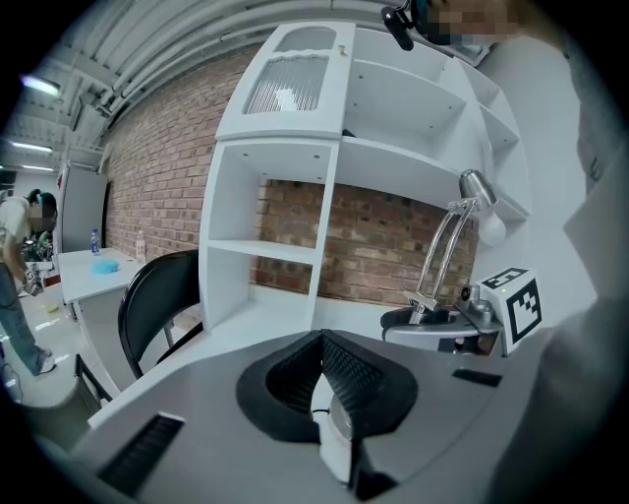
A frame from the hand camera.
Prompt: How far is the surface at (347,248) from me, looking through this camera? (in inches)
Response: The estimated depth of the surface at (347,248) from the camera is 22.7 in.

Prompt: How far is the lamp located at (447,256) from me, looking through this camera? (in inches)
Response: The estimated depth of the lamp located at (447,256) from the camera is 5.3 in.

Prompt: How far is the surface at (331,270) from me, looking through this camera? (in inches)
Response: The estimated depth of the surface at (331,270) from the camera is 23.3 in.

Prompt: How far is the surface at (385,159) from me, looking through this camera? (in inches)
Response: The estimated depth of the surface at (385,159) from the camera is 11.3 in.

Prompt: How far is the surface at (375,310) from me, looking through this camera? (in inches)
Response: The estimated depth of the surface at (375,310) from the camera is 20.7 in.

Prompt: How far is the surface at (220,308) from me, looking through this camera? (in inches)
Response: The estimated depth of the surface at (220,308) from the camera is 14.5 in.

